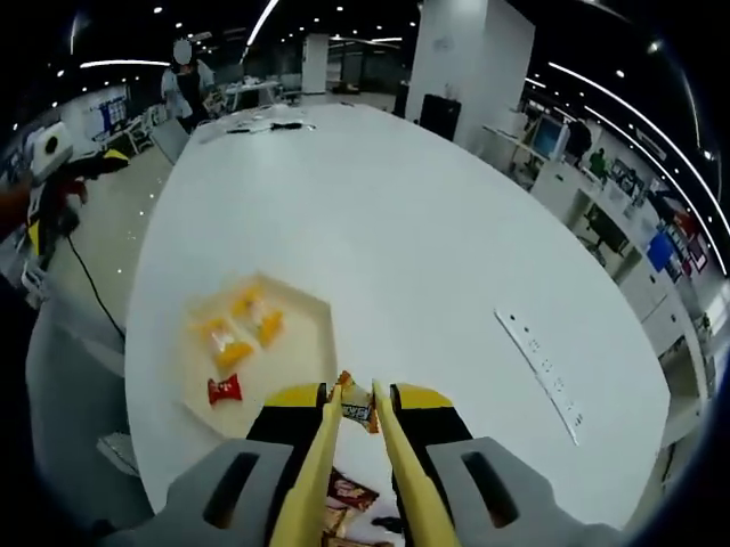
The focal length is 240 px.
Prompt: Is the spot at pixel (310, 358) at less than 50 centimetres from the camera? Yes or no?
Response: yes

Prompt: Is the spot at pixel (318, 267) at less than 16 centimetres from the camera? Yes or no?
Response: no

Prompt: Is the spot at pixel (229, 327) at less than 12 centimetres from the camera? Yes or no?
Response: no

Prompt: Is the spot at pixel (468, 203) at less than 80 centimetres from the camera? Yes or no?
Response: yes

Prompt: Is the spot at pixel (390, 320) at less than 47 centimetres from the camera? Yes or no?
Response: yes

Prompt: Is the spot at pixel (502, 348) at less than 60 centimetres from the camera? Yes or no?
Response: yes

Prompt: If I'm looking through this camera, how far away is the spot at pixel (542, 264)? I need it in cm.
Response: 44.9

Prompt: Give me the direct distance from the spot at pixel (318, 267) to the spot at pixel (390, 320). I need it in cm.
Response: 13.9

